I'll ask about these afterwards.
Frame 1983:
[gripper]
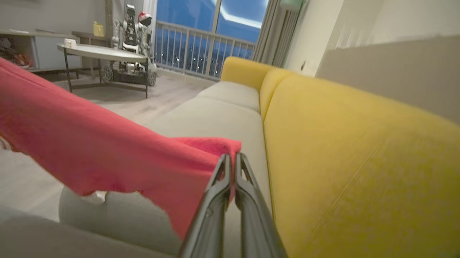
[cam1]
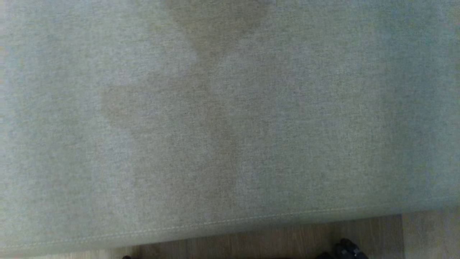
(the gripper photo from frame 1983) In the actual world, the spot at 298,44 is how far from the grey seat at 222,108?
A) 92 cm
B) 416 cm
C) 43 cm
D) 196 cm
D
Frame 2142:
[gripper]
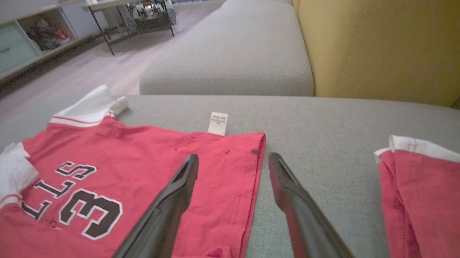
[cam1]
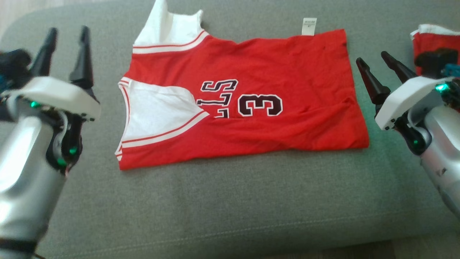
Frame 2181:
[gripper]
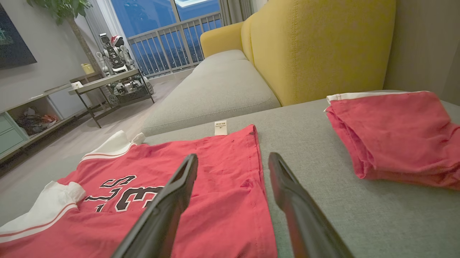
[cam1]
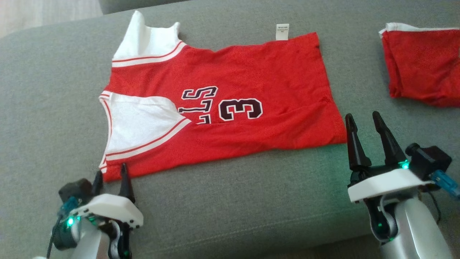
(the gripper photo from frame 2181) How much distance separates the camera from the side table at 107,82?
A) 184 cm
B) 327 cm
A
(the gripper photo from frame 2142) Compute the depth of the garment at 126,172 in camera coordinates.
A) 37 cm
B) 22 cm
B
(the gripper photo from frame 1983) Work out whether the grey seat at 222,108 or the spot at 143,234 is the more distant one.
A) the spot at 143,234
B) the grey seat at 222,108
B
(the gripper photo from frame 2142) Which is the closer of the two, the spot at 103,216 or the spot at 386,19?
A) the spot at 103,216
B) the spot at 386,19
A
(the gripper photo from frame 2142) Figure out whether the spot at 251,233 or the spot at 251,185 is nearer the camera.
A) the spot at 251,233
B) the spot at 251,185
A
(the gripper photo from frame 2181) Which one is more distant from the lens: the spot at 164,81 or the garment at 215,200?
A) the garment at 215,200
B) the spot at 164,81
B
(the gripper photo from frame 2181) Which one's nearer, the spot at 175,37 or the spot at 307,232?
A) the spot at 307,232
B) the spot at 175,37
A
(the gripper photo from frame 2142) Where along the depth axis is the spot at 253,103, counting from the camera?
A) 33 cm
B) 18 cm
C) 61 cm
A
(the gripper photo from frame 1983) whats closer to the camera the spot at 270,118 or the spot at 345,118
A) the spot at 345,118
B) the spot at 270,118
A
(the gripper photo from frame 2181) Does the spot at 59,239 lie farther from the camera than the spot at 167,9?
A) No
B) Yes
A
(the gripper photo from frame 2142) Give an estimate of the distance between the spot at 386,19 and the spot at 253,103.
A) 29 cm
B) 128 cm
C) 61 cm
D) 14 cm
A
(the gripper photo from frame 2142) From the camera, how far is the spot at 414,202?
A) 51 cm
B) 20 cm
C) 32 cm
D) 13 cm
D
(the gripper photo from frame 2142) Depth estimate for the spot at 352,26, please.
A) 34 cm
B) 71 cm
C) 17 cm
A
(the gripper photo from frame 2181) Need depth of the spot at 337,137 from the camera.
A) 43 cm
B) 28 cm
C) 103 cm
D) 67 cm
B
